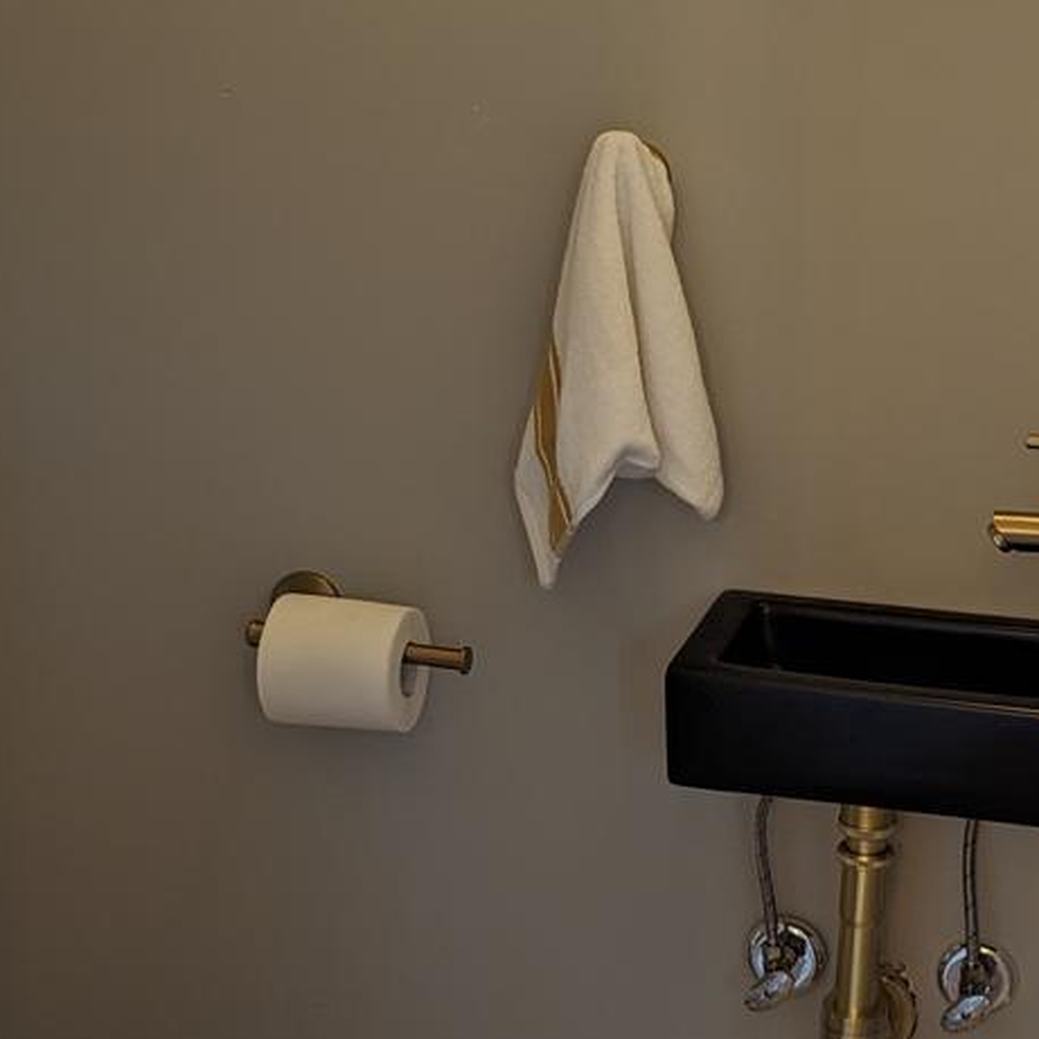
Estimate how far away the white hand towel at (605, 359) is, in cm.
181.6
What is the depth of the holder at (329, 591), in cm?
190.5
